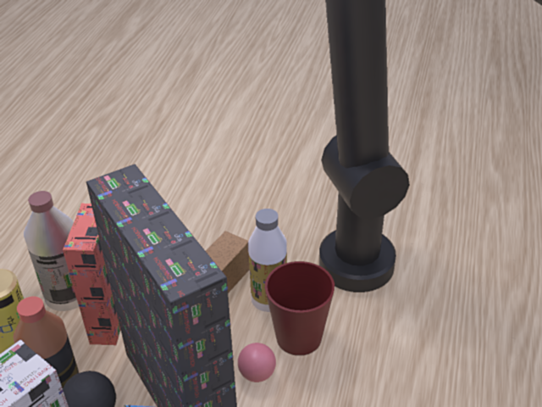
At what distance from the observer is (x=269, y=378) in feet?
3.08

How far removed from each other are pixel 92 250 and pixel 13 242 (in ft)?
1.11

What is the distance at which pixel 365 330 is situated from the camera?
3.270ft

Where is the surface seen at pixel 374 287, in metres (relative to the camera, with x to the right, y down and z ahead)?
(0.151, 0.123, 1.045)

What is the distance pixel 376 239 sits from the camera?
102.0 centimetres

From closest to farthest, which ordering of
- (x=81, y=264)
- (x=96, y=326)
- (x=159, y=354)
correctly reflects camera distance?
(x=159, y=354) → (x=81, y=264) → (x=96, y=326)

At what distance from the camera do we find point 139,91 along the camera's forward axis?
1.49m

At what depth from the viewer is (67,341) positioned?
880mm

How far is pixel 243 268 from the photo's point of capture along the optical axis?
1.07 meters

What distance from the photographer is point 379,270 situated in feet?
3.40

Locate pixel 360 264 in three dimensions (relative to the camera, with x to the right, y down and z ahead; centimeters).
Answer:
(13.0, 8.9, 104.2)

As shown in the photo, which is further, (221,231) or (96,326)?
(221,231)

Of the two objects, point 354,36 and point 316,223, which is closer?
point 354,36

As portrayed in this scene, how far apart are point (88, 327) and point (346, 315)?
35.6cm

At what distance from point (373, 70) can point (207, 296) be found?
1.117 ft

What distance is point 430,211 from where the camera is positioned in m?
1.19

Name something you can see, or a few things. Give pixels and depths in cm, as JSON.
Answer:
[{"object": "box", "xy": [91, 279], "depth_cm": 89.9}]

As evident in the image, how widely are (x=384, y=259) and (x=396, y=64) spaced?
25.19 inches
